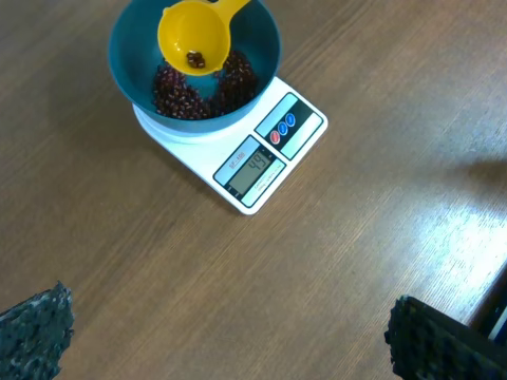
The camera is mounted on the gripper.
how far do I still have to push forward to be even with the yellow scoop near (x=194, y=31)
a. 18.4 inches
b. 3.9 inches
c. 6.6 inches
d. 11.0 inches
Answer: d
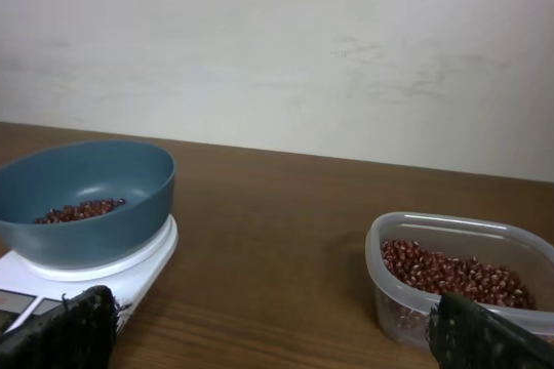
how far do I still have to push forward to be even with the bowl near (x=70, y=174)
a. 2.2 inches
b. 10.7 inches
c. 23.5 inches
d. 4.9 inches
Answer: b
